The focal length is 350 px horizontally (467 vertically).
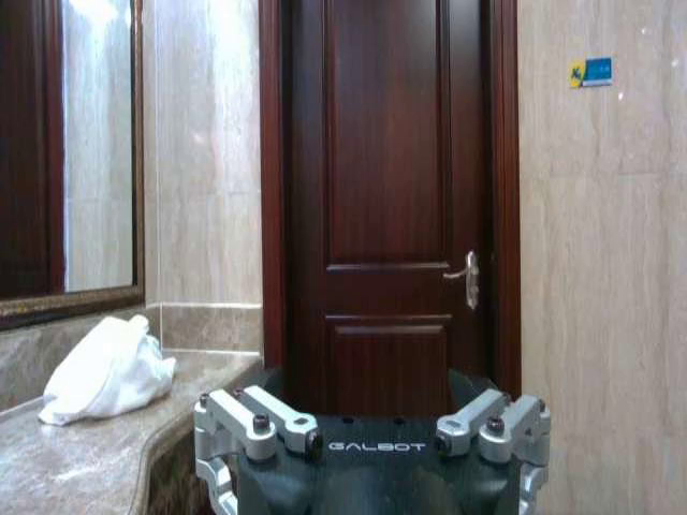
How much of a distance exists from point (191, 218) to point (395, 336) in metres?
0.783

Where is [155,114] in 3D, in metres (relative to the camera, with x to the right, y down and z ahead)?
(-0.688, -0.392, 1.249)

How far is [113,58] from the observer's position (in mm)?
1271

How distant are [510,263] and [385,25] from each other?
753mm

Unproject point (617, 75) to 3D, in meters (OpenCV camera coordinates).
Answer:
(0.829, -0.429, 1.082)

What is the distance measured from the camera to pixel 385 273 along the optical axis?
4.125 feet

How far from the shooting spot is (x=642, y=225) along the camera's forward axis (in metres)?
1.069

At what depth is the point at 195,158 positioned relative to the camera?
48.67 inches

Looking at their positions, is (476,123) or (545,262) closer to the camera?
(545,262)

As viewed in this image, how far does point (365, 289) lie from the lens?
49.80 inches

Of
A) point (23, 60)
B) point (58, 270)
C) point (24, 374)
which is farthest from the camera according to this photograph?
point (23, 60)

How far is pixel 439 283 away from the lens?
1.236 metres

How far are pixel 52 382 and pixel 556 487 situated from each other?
1363 mm

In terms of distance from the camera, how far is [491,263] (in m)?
1.168

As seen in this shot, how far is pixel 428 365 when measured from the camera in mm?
1243

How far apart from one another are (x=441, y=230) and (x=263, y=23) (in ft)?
2.640

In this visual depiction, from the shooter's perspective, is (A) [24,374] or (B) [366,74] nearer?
(A) [24,374]
